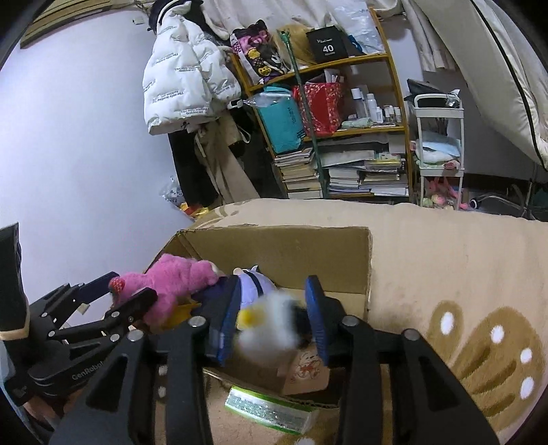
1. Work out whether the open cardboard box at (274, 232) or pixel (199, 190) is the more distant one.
pixel (199, 190)
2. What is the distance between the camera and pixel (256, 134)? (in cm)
111.1 cm
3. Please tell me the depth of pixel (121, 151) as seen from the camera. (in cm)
91.8 cm
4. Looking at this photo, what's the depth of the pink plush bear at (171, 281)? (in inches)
7.3 in
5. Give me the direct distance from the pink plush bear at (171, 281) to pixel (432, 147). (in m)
0.889 m
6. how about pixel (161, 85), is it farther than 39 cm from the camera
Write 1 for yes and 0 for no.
1
